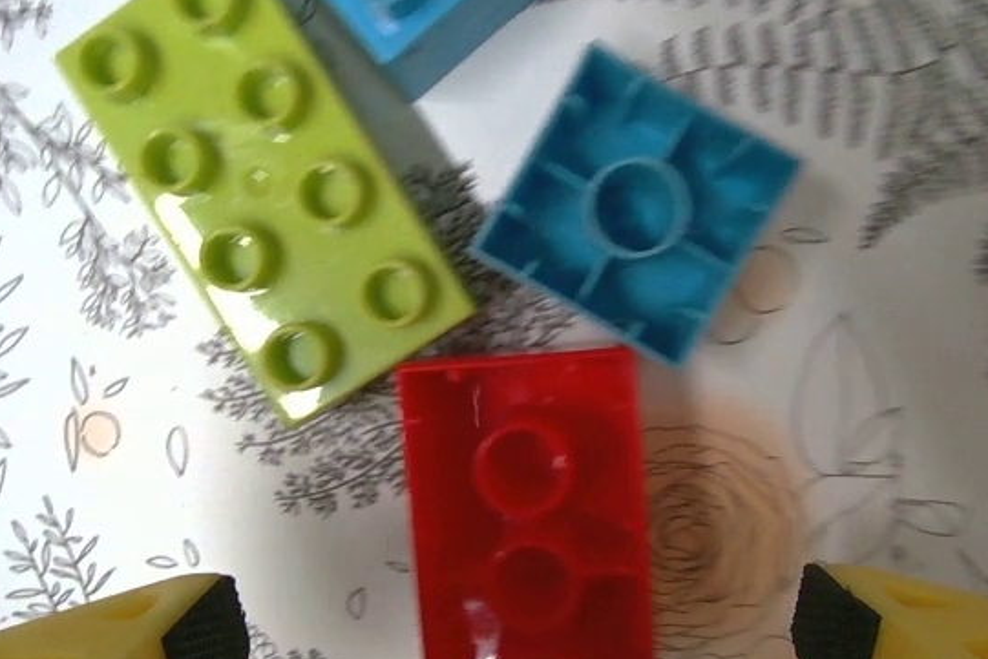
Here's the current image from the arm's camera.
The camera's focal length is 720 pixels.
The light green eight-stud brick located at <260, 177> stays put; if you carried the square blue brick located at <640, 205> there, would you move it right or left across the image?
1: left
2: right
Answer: 1
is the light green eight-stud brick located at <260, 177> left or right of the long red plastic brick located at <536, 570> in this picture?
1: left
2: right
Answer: 1
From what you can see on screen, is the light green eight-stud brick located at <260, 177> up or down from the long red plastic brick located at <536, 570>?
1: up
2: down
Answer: 1
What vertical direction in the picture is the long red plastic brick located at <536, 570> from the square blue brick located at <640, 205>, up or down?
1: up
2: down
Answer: 2
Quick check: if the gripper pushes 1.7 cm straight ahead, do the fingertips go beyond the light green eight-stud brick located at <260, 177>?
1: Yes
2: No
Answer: 2
